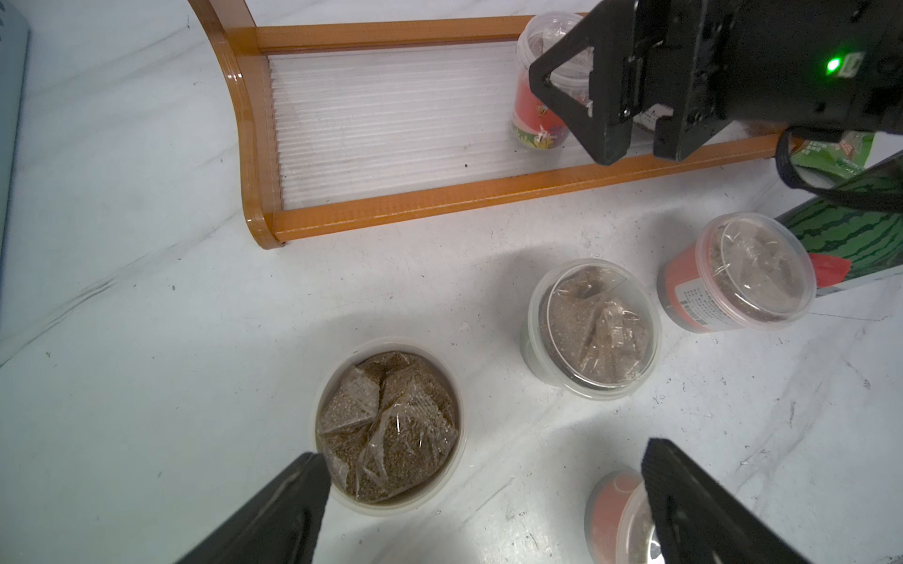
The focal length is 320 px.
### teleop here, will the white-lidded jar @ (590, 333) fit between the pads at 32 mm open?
No

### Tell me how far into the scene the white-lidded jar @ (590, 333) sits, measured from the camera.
I'd estimate 180 mm.

